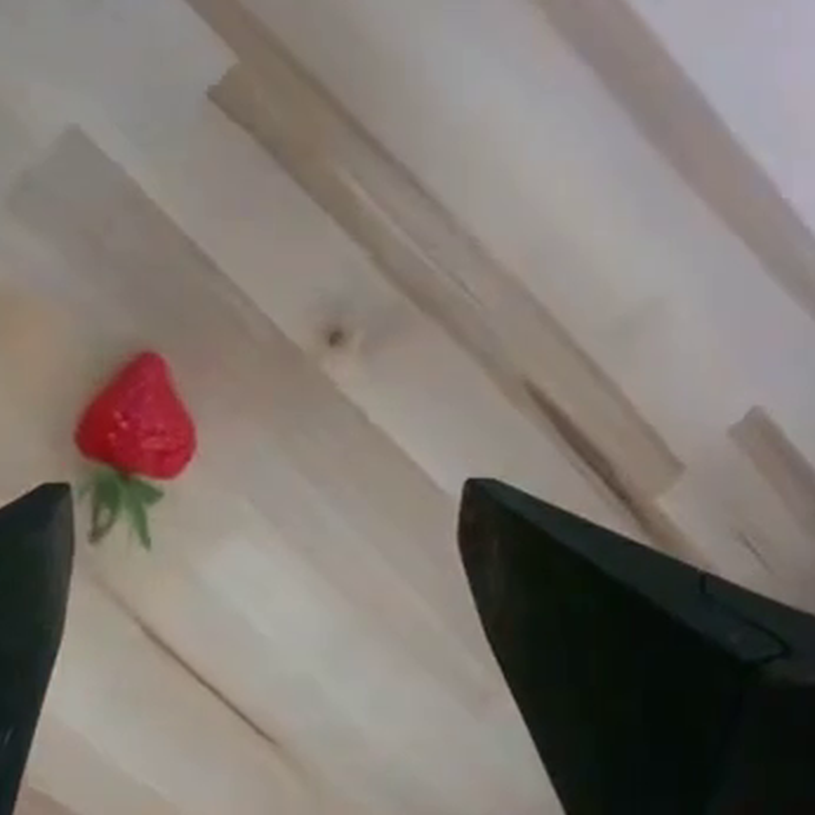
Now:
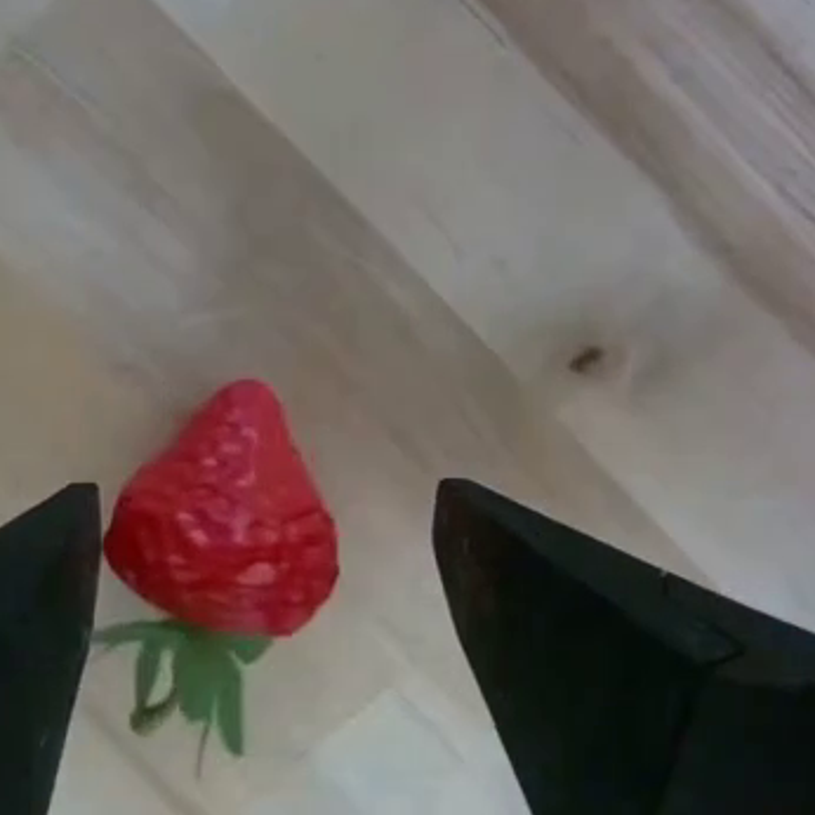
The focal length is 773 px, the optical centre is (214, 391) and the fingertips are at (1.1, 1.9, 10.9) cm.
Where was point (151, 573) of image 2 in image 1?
[100, 444]
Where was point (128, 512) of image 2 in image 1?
[98, 412]
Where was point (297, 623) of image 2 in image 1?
[175, 471]
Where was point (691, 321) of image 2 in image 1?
[388, 320]
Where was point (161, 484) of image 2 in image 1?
[106, 402]
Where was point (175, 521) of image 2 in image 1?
[112, 418]
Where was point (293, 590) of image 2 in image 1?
[171, 453]
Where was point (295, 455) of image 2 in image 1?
[179, 386]
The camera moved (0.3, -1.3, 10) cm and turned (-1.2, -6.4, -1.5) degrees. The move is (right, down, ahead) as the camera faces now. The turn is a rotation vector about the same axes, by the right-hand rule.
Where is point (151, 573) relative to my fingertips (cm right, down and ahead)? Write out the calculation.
Match in image 1: (100, 444)
Lens distortion: small
With the camera's turn undone = (100, 444) rotated by (1.2, 6.4, 1.5) degrees = (186, 425)
Disparity in y = 425 - 573 = -148 px
Pixels from centre = 425 - 391 = 34 px
Depth = (focal length · move down - pixels from centre · move ahead) / disparity = (773 · (-1.3) - 34 · 10) / (-148) = (-1004.9 - 340) / (-148) = -1344.9 / (-148) = 9.1 cm
Right of the camera = (x - centre x) · depth / focal length = (151 - 214) · 9.1 / 773 = -0.7 cm
Down from the camera = (y - centre y) · depth / focal length = (573 - 391) · 9.1 / 773 = 2.1 cm
Offset = (right, down, depth) - fingertips = (-0.7, 2.1, 9.1) - (1.1, 1.9, 10.9) = (-1.8, 0.2, -1.8) cm
Would closing now pinch that exact spot? yes
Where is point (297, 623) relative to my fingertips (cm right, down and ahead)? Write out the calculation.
Match in image 1: (175, 471)
Lens distortion: small
With the camera's turn undone = (175, 471) rotated by (1.2, 6.4, 1.5) degrees = (260, 455)
Disparity in y = 455 - 623 = -168 px
Pixels from centre = 455 - 391 = 64 px
Depth = (focal length · move down - pixels from centre · move ahead) / disparity = (773 · (-1.3) - 64 · 10) / (-168) = (-1004.9 - 640) / (-168) = -1644.9 / (-168) = 9.8 cm
Right of the camera = (x - centre x) · depth / focal length = (297 - 214) · 9.8 / 773 = 1.1 cm
Down from the camera = (y - centre y) · depth / focal length = (623 - 391) · 9.8 / 773 = 2.9 cm
Offset = (right, down, depth) - fingertips = (1.1, 2.9, 9.8) - (1.1, 1.9, 10.9) = (0.0, 1.0, -1.1) cm
Would closing now pinch that exact spot? yes
